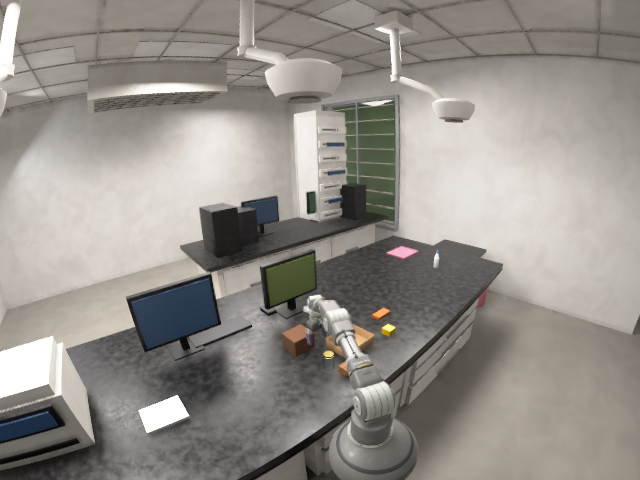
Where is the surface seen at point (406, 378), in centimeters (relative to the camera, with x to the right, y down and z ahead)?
(61.4, 98.3, 191.9)

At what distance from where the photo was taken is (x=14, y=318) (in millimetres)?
2870

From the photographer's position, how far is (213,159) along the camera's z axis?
5351 millimetres

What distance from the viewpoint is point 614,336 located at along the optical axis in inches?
88.69

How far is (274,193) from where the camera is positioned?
6.462 m

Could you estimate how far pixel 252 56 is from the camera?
1.480 m

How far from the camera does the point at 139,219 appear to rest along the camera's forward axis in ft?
15.202

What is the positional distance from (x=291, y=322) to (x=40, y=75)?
3.938 meters

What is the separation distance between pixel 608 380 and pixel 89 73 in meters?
6.457

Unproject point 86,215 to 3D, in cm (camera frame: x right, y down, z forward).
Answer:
(-390.1, -40.9, 395.4)

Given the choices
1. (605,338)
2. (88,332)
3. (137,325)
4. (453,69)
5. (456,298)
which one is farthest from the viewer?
(453,69)

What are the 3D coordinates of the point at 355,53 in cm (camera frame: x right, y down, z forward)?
(47.9, -251.8, 350.2)

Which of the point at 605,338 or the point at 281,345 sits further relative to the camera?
the point at 605,338

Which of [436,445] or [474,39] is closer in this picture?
[436,445]

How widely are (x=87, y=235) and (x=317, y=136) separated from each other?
162.31 inches

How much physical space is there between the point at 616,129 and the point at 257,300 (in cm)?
413.2

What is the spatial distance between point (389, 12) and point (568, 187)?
109.10 inches

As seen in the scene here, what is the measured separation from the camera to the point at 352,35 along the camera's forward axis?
281.9 cm

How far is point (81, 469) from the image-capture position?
2.280ft

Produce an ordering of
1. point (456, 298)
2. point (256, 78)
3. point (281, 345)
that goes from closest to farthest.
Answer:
point (281, 345)
point (456, 298)
point (256, 78)

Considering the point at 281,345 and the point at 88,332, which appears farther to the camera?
the point at 88,332

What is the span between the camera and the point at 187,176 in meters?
5.082

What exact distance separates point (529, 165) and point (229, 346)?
3724mm
